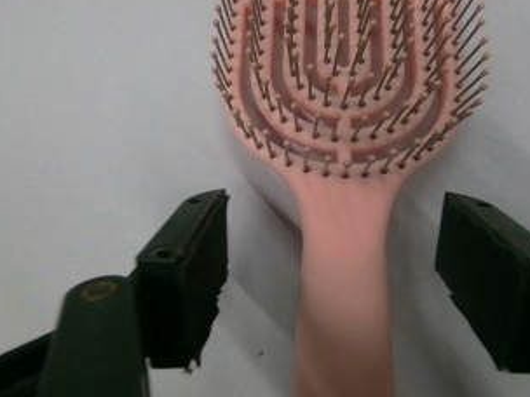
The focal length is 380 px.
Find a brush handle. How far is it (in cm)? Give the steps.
Location: (344, 324)
Edge pixels: (302, 290), (387, 290)
Size in the image = 387 - 302 = 85 px
Actual size ≈ 2.0 cm
Depth = focal length · actual size / size in the image = 380 · 2.0 / 85 = 8.9 cm
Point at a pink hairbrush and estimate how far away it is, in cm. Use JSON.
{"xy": [351, 58], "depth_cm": 10.6}
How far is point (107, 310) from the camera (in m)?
0.056
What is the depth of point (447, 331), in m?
0.103
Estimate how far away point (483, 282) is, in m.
0.071
